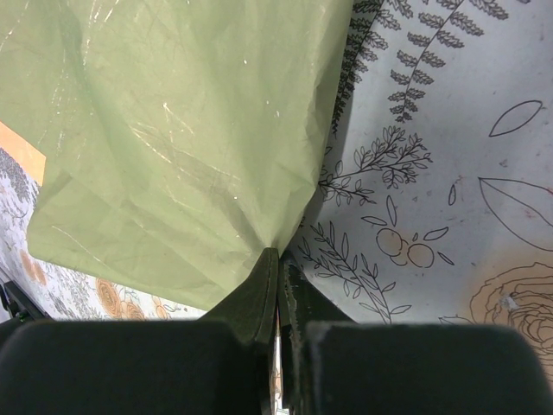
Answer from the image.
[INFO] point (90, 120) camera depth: 19 centimetres
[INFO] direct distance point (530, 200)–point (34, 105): 24 centimetres
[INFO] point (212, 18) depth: 13 centimetres
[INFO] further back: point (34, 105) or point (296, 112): point (34, 105)
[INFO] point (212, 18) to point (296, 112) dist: 5 centimetres
